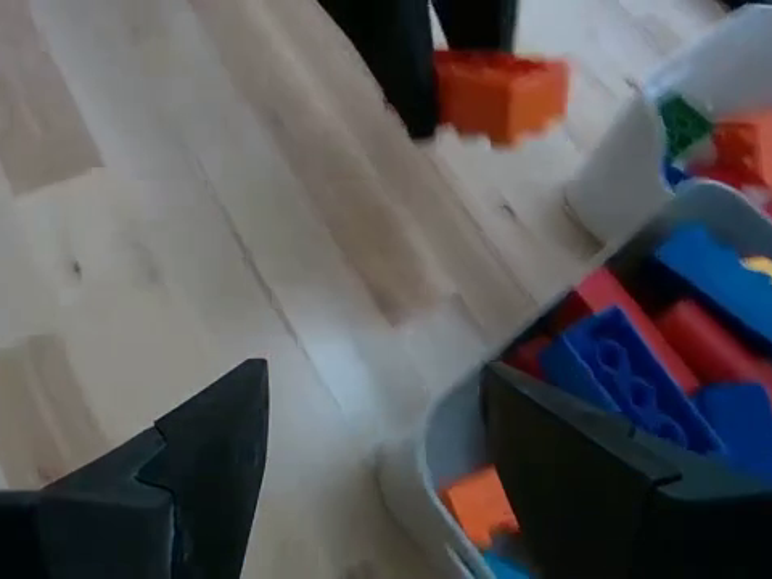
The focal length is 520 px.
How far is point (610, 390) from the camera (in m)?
0.194
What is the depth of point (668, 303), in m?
0.239
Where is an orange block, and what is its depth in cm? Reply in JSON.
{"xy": [504, 90], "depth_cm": 17.5}
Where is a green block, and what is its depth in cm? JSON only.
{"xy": [689, 127], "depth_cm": 31.9}
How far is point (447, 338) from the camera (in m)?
0.266
